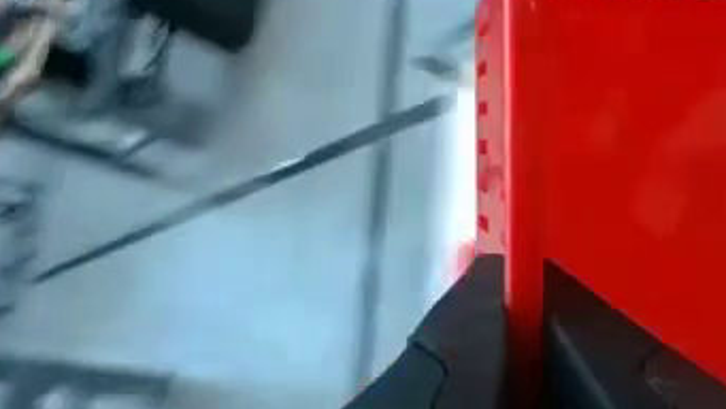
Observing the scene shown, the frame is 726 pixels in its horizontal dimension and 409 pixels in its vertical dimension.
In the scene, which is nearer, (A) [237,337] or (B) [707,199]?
(B) [707,199]

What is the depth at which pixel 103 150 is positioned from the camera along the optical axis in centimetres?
355.1

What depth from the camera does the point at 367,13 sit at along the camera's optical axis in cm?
257.7

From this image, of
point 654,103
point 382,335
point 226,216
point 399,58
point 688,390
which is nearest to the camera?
point 688,390

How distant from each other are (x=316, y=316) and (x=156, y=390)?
0.995 m

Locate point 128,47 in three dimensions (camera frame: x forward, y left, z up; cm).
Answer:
(323.6, 103.6, 70.7)

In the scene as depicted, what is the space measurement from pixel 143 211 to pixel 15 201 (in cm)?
101.9

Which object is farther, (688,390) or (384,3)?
(384,3)

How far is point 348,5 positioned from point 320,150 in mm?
618

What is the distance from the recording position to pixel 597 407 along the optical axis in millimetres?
64

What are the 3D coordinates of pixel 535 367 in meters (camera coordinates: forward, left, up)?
(0.087, -0.022, -0.021)

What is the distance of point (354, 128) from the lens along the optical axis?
2.407m

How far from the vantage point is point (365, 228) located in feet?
7.200

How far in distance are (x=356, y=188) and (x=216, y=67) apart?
1.600 meters

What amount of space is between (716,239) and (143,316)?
3.329 metres

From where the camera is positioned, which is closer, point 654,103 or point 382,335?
point 654,103

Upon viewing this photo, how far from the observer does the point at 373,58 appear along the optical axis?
2.445 metres

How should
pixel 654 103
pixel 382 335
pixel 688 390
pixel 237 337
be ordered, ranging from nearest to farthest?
pixel 688 390
pixel 654 103
pixel 382 335
pixel 237 337

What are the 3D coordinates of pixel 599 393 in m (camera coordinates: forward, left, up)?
(0.063, -0.022, -0.018)

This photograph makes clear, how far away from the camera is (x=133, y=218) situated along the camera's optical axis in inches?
147.80

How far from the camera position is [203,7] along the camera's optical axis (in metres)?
3.187

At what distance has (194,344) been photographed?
284.1 centimetres
